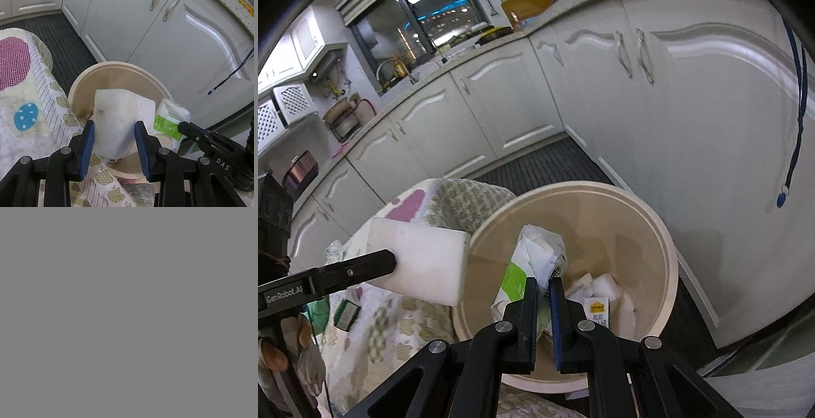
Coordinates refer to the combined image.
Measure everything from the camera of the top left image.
depth from camera for the surface at x=110, y=195
Answer in cm. Number only. -> 13.2
How far is the surface at x=76, y=156 from where the picture was taken (cm)? Number only. -> 7.5
Distance from the bin located at x=80, y=88 to the white foam block located at x=120, y=115 (cm)? Number only. -> 19.7
How far is the white foam block located at x=120, y=115 from where the picture was taken (cm)? Number only. -> 10.8
Where along the depth axis is the bin located at x=80, y=88, counting from the camera (cm)? Number only. -> 27.8
